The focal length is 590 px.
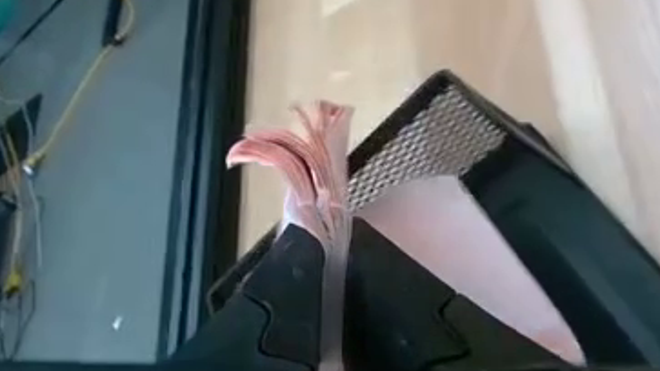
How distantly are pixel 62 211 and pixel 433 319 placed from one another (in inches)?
103.88

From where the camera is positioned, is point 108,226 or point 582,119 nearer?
point 582,119

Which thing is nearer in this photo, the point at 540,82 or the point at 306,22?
the point at 540,82

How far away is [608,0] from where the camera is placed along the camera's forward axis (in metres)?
0.191

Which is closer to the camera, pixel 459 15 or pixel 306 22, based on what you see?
pixel 459 15

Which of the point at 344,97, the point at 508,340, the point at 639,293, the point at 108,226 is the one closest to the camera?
the point at 508,340

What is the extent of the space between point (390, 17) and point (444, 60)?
0.131ft

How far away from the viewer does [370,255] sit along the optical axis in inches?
3.54

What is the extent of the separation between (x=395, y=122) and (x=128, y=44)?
2581mm

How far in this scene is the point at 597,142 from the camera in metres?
0.181

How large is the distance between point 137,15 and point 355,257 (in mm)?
2710

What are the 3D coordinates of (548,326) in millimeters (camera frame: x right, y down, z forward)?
(39, 25, 113)

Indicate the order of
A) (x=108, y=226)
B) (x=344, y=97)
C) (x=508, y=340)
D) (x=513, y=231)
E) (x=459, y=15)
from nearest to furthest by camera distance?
1. (x=508, y=340)
2. (x=513, y=231)
3. (x=459, y=15)
4. (x=344, y=97)
5. (x=108, y=226)

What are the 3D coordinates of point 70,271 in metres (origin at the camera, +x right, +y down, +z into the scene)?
(-1.023, 0.341, 2.228)

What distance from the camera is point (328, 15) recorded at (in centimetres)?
27.9

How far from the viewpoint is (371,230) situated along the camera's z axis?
0.103 m

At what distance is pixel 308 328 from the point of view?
0.221 feet

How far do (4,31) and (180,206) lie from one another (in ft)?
14.724

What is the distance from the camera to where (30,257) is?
8.279 feet

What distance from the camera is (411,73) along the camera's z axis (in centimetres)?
23.5

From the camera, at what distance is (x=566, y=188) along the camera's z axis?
177 mm

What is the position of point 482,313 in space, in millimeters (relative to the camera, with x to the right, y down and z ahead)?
(18, 15, 73)

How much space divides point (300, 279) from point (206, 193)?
204 millimetres
